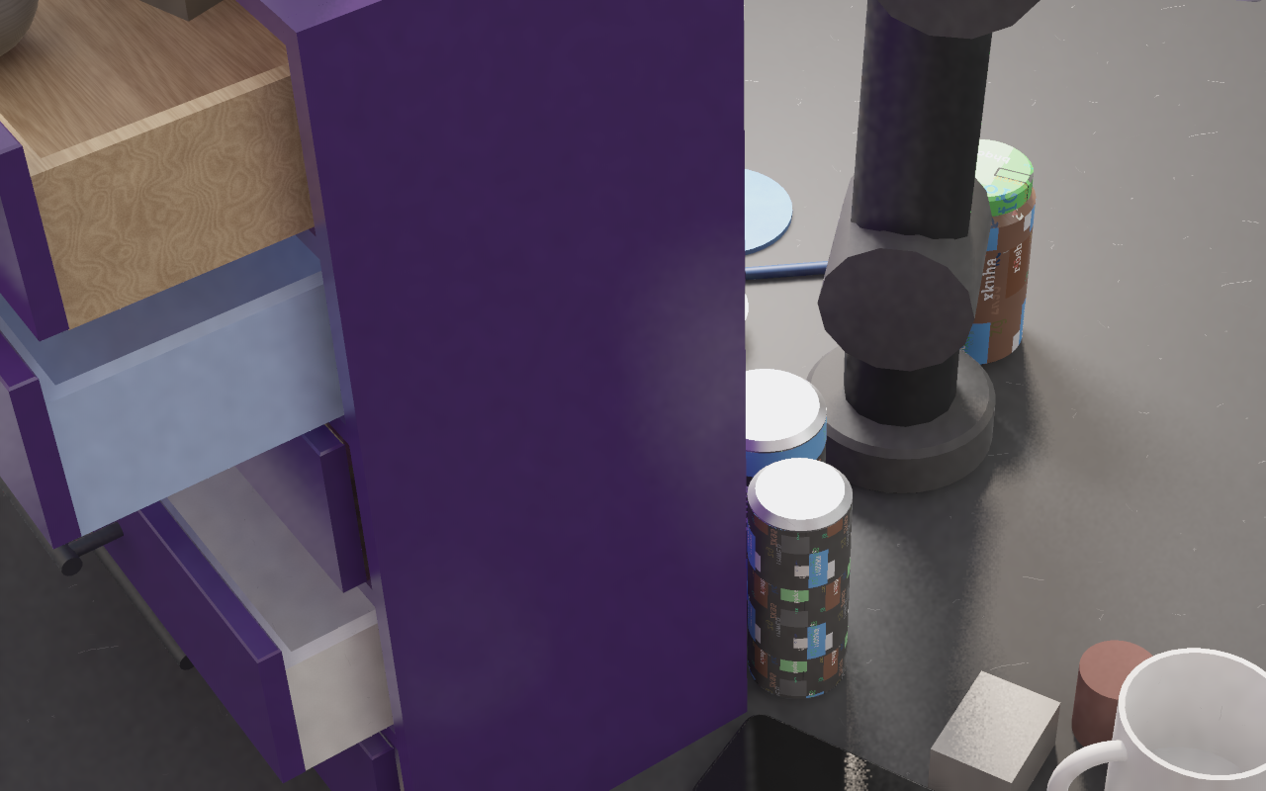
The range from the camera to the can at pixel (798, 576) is 115.8 cm.
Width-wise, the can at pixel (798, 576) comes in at 5.2 cm.
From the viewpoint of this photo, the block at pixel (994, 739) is 115.8 cm away.
